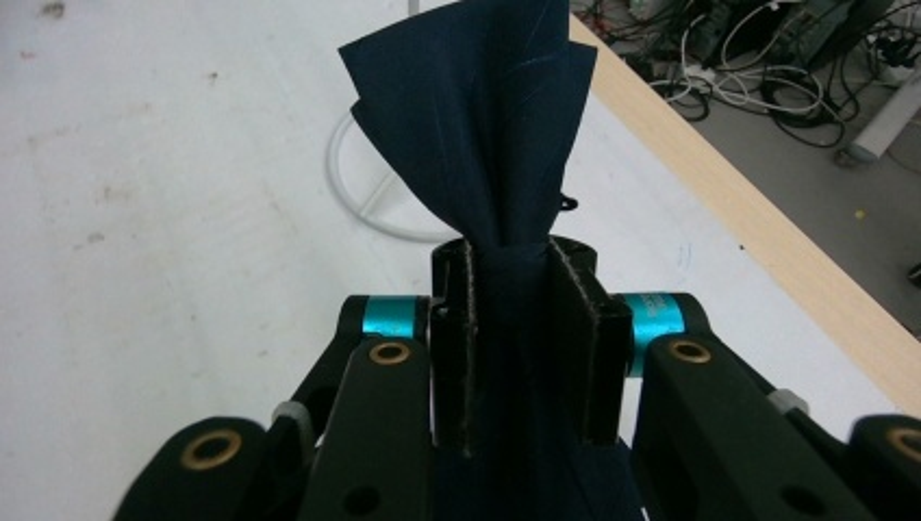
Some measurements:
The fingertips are 13.9 cm off the work surface.
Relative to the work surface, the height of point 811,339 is 0.0 cm.
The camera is 23.9 cm above the work surface.
